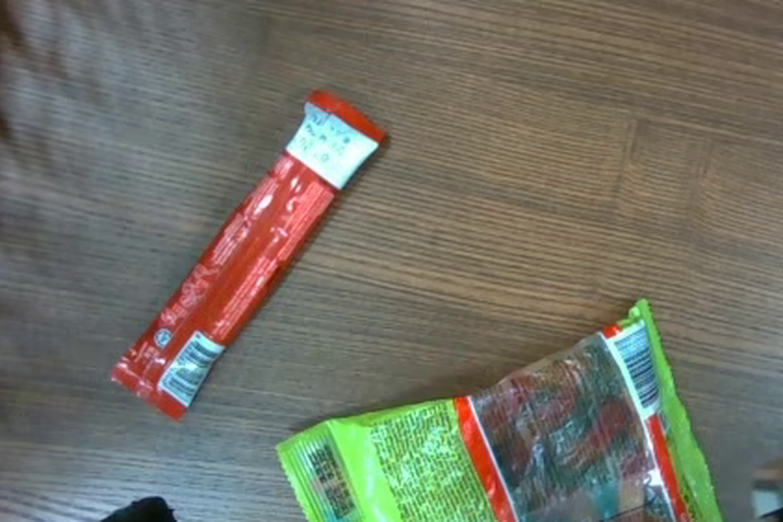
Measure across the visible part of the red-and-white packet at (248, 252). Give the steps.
Physical size ~ 15.2 cm
Opposite edges: (145, 397), (353, 108)
Apparent size = sqrt((353 - 145)**2 + (397 - 108)**2) = 356 px
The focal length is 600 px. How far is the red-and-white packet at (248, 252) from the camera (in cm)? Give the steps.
Depth = focal length * physical size / apparent size = 600 * 15.2 / 356 = 25.6 cm
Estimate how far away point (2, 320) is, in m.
0.251
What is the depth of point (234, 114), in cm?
25.2
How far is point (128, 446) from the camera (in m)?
0.262
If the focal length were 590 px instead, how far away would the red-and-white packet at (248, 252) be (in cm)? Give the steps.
Depth = focal length * physical size / apparent size = 590 * 15.2 / 356 = 25.2 cm
